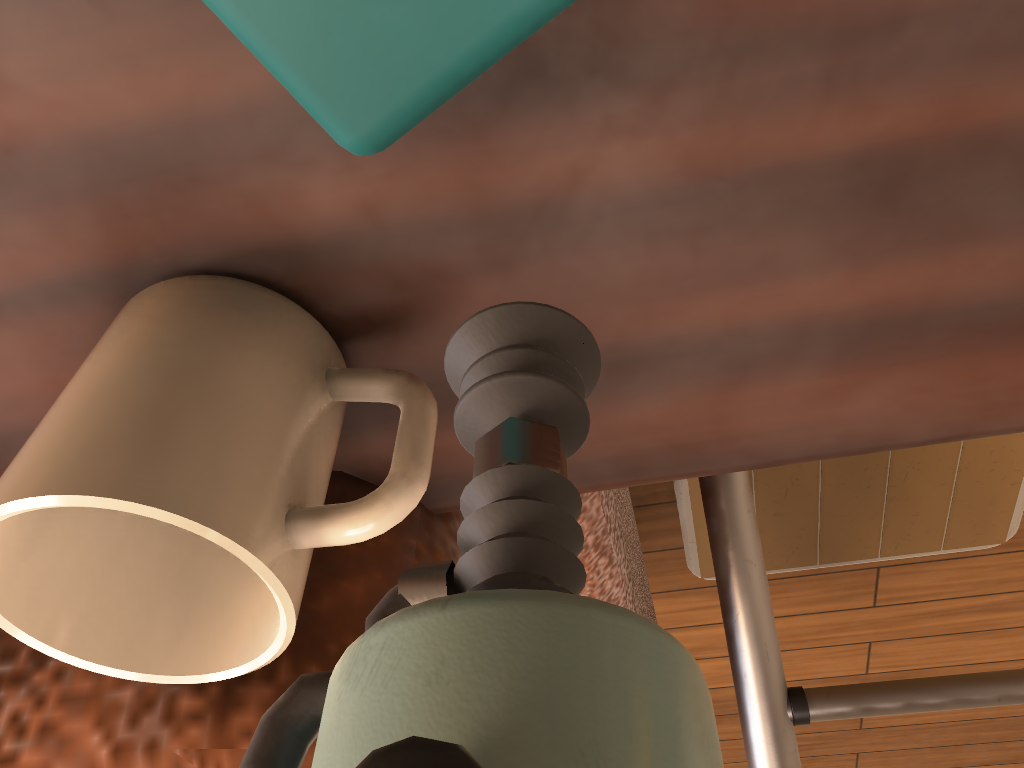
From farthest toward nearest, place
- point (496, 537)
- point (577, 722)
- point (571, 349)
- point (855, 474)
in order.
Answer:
1. point (855, 474)
2. point (571, 349)
3. point (496, 537)
4. point (577, 722)

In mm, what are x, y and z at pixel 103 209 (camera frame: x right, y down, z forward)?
(-122, -52, 234)

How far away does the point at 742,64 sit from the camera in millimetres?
202

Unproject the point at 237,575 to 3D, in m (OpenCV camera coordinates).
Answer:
(-0.088, 0.061, 0.251)

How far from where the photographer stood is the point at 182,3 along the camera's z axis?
195 millimetres

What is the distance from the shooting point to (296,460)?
0.713 feet

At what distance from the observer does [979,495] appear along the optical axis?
117.4cm

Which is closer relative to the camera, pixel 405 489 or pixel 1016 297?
pixel 405 489

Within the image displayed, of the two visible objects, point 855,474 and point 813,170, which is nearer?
point 813,170

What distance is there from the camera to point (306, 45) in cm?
15.3

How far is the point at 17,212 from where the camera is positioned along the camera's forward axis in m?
0.24

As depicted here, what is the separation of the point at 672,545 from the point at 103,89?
140.9cm

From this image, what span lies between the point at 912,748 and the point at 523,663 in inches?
95.27

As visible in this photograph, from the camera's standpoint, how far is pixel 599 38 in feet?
0.65

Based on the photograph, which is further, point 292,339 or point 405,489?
point 292,339

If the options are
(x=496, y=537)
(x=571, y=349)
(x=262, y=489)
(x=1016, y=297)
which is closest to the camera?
(x=496, y=537)

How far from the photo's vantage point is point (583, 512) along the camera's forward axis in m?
0.53

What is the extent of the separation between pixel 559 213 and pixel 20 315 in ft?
0.60

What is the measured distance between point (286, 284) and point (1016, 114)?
21.5cm

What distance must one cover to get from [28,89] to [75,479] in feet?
0.36

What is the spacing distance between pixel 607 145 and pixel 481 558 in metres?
0.16

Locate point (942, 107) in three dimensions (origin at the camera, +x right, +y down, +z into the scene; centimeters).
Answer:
(11.4, -7.4, 20.8)

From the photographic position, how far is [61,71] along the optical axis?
20.7 centimetres
